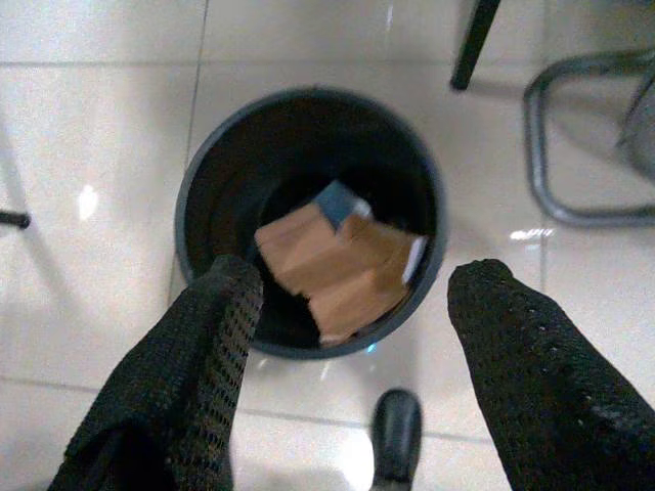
Let me know the depth of the surface at column 575, row 210. Use millimetres. No need to be exact. ~588 mm
Let me know the depth of the surface at column 321, row 268. Use millimetres. No need to be exact. ~505 mm
Let me know the depth of the surface at column 423, row 234. Use millimetres. No need to be exact. ~414 mm
Let me know the depth of the surface at column 653, row 292. Use millimetres. No need to be exact. ~570 mm
Let me know the depth of the surface at column 35, row 243. Use millimetres. No need to be exact. ~716 mm
Let me know the depth of the surface at column 163, row 333. Use millimetres. No need to be exact. ~68 mm
